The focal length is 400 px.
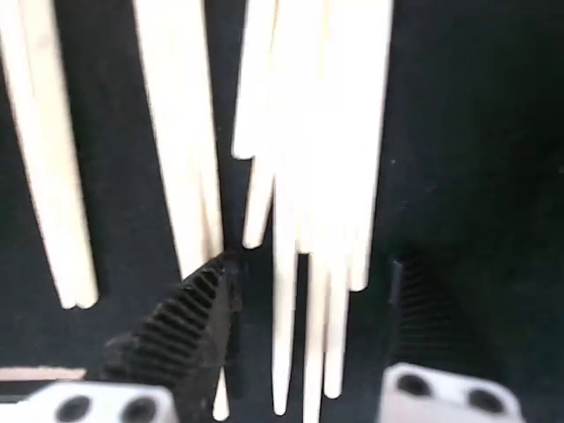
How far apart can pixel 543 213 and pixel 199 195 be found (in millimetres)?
94

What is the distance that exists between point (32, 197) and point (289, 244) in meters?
0.073

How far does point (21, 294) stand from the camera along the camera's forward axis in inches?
5.03

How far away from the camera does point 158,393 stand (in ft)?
0.245

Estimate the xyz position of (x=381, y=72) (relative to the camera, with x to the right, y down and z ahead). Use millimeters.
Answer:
(24, -31, 94)

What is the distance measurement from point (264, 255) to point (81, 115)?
62mm

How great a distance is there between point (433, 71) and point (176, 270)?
89mm

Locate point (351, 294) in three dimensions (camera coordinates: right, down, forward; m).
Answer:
(0.024, 0.029, 0.128)

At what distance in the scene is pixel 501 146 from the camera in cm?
10.1

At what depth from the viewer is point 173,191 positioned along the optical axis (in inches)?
4.27

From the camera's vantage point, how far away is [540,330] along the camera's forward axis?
0.428 ft

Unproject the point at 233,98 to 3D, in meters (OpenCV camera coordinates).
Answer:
(-0.011, -0.026, 0.098)

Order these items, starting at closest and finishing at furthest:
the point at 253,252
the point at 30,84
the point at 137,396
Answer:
the point at 137,396 → the point at 30,84 → the point at 253,252

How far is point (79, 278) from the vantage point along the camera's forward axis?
0.120 m

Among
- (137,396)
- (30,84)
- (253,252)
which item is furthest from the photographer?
(253,252)

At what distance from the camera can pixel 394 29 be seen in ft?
0.294

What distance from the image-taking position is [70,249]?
0.115 metres

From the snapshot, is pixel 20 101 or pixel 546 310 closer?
pixel 20 101

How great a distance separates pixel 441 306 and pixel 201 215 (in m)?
0.066

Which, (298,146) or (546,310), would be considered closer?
(298,146)

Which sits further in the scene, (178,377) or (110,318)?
(110,318)

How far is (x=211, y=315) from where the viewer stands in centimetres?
9.9

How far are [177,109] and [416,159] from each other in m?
0.062
